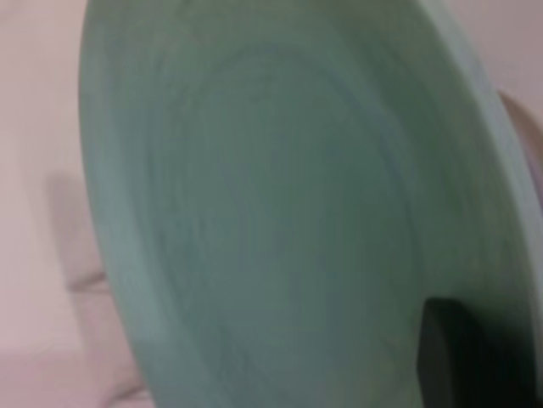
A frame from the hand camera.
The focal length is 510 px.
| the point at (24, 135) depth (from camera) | 15 inches |
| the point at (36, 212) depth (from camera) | 14 inches |
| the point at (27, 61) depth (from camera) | 15 inches |
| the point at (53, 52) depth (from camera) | 16 inches |
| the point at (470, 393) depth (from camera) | 3 inches |
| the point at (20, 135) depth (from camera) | 15 inches |
